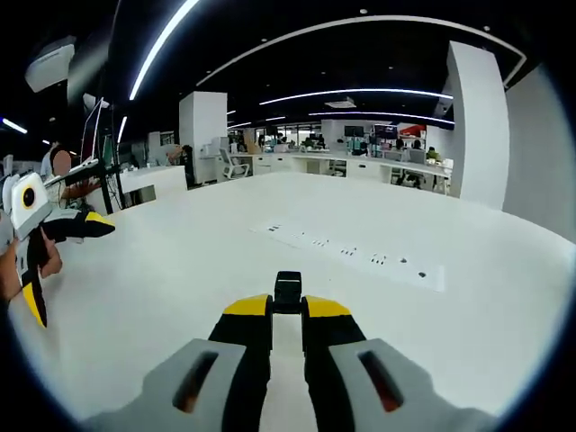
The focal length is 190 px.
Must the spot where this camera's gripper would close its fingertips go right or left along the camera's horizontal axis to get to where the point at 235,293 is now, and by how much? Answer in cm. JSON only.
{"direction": "left", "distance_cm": 6.4}

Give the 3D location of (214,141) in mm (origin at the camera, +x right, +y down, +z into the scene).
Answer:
(-1616, -1673, 3840)

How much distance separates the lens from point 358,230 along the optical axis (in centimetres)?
31.8

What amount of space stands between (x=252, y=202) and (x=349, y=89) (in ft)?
15.454

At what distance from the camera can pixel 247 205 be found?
0.473 meters

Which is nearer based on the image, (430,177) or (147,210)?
(147,210)

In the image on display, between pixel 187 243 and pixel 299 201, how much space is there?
310 mm

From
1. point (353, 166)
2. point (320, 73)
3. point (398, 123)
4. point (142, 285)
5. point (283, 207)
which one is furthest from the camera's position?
point (398, 123)

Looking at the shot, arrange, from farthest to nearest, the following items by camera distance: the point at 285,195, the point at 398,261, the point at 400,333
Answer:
the point at 285,195, the point at 398,261, the point at 400,333

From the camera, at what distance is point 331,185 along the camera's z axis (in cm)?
70.7

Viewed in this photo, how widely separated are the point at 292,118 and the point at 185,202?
5046mm

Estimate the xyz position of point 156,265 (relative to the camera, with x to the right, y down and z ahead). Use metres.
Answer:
(-0.183, 0.069, 0.215)

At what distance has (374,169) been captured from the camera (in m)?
1.983

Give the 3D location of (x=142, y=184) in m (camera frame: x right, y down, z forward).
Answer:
(-1.508, -0.336, 1.559)

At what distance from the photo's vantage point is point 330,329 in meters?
0.073

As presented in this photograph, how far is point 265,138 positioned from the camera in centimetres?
467.6

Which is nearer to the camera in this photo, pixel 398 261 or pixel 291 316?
pixel 291 316

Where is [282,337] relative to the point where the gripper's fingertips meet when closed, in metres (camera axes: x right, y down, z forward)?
(-0.015, 0.041, 0.001)

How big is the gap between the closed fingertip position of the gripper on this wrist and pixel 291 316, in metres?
0.041

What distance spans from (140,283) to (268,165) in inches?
113.28

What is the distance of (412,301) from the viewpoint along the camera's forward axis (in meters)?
0.149

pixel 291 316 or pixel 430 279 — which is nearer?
pixel 291 316

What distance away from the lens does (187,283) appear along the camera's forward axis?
188 mm

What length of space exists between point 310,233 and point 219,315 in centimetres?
20.4

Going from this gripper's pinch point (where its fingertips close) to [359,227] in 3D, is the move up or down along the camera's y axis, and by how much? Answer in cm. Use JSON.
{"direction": "up", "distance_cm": 3.5}

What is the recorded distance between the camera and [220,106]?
169.76 inches

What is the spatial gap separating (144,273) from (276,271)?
180 mm
